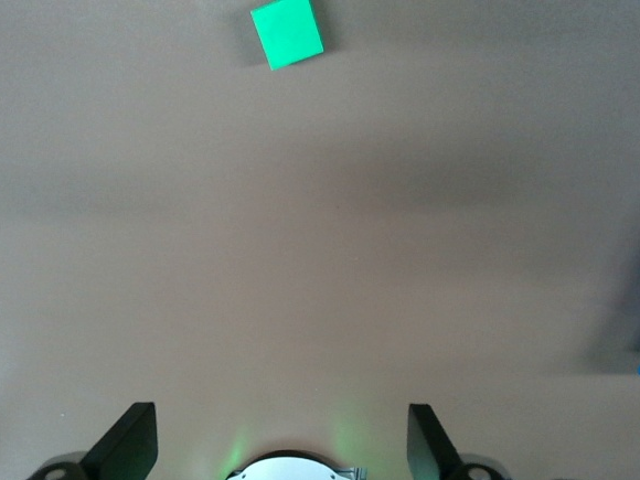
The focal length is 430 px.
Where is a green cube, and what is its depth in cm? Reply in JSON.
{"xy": [286, 34], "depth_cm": 25.5}
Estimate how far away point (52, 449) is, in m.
0.585
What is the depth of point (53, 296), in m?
0.425
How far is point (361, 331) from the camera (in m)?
0.442
